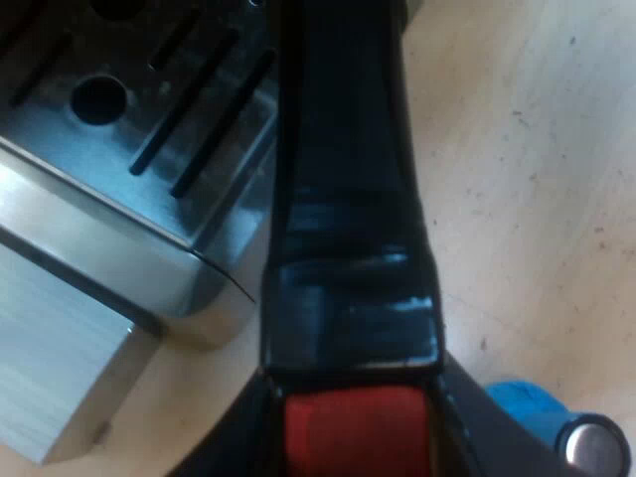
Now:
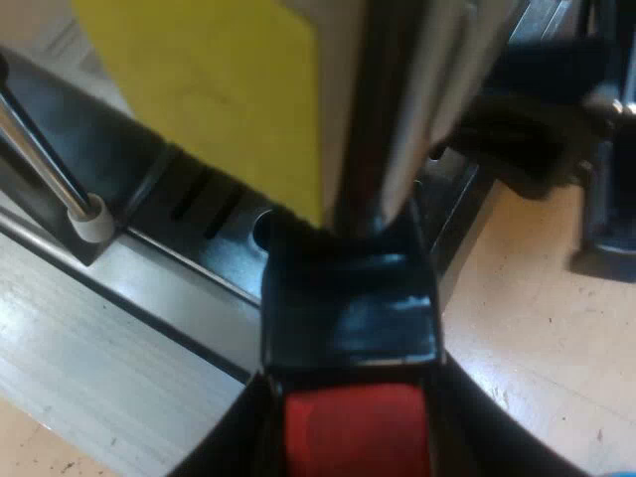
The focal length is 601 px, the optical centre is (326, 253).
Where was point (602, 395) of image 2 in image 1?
[487, 301]
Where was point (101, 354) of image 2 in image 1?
out of view
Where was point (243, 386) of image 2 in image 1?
on the gripper
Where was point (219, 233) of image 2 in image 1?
[28, 99]
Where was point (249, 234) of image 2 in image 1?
[66, 101]
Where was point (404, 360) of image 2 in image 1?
moved
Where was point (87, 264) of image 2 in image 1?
out of view
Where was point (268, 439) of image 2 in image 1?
on the gripper
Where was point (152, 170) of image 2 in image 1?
out of view
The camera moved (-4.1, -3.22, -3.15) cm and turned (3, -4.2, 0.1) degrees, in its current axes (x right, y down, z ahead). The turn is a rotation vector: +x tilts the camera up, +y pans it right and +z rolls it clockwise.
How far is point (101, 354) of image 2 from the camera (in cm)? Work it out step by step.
In image 1: out of view, so can't triangulate
Estimated depth ≈ 23.3 cm
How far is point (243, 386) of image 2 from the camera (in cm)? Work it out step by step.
In image 1: it moves with the camera, so can't triangulate
Estimated depth ≈ 9.9 cm
